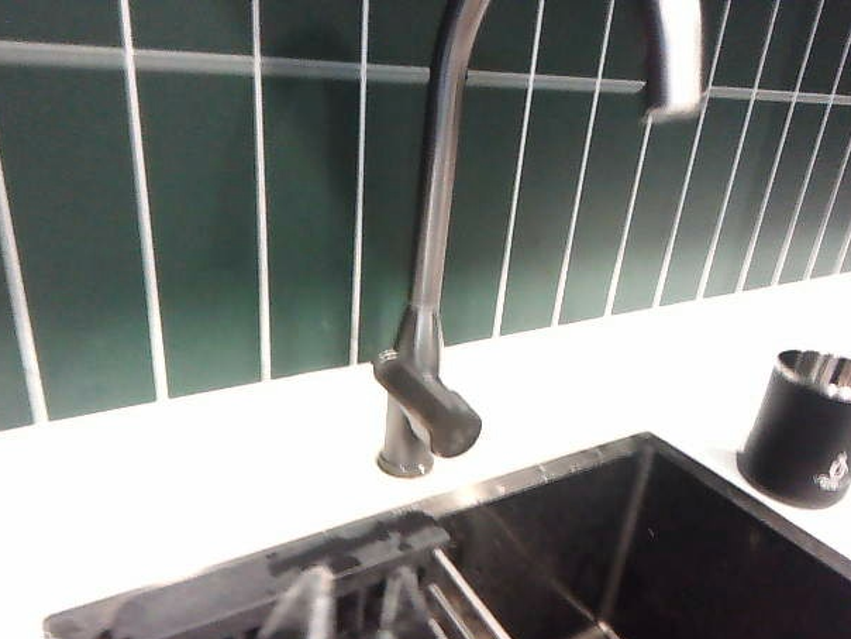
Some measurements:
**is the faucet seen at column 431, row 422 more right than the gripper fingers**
Yes

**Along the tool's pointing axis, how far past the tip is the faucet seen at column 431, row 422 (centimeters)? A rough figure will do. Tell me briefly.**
28cm in the pointing direction.

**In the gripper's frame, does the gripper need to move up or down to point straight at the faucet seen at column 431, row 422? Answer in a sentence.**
Move the gripper down.

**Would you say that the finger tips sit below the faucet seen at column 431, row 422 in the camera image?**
Yes.

